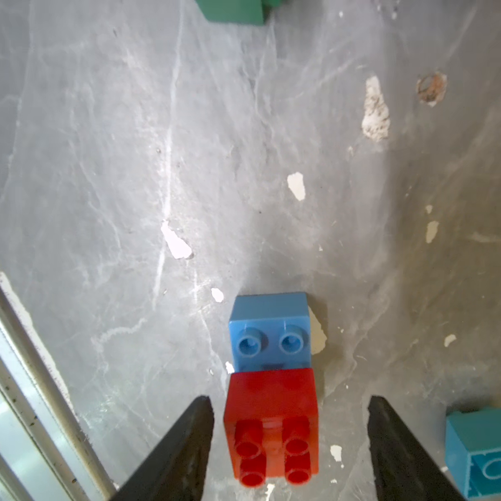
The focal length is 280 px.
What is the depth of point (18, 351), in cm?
12.8
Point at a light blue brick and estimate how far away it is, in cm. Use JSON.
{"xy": [268, 335], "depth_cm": 11.1}
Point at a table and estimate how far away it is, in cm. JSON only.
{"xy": [70, 174], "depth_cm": 10.7}
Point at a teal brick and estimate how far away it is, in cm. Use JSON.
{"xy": [492, 451], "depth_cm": 13.3}
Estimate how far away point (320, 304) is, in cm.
12.9
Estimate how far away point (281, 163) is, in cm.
10.9
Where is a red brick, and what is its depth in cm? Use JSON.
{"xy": [272, 416], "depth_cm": 9.7}
